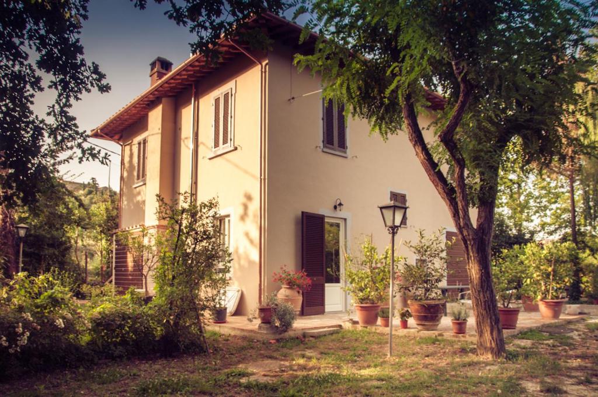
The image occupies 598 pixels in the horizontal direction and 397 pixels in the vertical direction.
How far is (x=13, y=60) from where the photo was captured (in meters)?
5.80

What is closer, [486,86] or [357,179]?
[486,86]

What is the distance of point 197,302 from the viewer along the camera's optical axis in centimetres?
631

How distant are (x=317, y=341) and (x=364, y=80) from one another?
157 inches

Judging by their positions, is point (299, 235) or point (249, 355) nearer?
point (249, 355)

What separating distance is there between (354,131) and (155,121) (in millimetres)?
5444

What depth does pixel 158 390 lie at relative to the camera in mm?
4465

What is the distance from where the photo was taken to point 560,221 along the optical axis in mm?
20328

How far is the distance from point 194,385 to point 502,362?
137 inches

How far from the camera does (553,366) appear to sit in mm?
5422

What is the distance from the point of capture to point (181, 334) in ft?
20.6

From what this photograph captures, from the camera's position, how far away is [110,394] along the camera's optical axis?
4387 millimetres

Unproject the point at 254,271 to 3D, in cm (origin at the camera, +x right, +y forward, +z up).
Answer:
(-89, 953, -145)

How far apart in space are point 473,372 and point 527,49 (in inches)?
138

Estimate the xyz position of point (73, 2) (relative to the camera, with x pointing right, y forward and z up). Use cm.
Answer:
(-274, 584, 239)

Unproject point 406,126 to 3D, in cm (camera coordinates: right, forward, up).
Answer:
(144, 643, 97)

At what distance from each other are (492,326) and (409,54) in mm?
3375

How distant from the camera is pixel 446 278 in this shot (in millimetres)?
13031

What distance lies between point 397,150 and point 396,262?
5.32 m

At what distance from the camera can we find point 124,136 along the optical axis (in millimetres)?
15898

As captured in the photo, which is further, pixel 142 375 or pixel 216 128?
pixel 216 128

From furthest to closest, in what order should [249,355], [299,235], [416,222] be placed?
[416,222]
[299,235]
[249,355]

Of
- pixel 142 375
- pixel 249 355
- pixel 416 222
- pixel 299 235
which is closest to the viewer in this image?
pixel 142 375
